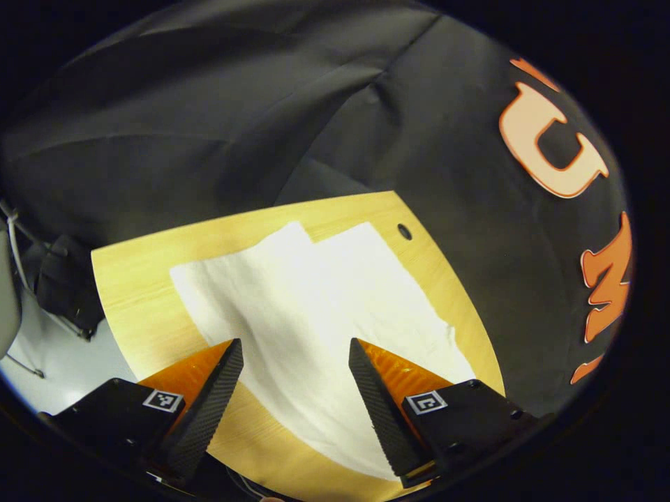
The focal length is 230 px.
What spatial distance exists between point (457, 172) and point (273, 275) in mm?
527

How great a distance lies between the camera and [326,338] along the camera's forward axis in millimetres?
282

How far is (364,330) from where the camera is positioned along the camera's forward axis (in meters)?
0.323

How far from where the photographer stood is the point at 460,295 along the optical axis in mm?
554

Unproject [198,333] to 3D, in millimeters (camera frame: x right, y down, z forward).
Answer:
(-148, 106, 199)

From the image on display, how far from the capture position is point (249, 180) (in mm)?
599

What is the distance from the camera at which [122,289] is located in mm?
167

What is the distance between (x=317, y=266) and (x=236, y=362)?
240 mm

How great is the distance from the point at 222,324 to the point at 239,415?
130mm

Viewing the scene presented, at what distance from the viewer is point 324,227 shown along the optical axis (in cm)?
41.6

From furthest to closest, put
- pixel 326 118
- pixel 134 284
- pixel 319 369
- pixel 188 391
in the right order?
pixel 326 118
pixel 319 369
pixel 134 284
pixel 188 391

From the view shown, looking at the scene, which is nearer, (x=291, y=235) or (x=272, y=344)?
(x=272, y=344)

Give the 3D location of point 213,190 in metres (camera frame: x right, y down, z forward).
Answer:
(-0.337, -0.200, 0.546)

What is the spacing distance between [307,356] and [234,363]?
159 mm

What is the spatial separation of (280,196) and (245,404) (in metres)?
0.721

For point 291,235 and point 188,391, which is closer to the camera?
point 188,391

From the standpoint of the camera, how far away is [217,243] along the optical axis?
0.277 m

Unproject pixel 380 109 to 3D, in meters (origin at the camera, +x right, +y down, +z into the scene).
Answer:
(0.138, -0.420, 0.473)

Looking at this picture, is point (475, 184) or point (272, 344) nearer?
point (272, 344)

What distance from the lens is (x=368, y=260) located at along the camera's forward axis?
0.427 meters

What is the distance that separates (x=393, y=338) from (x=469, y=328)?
1.062 feet

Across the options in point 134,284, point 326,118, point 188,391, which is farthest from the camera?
point 326,118

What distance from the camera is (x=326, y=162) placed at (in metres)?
0.631
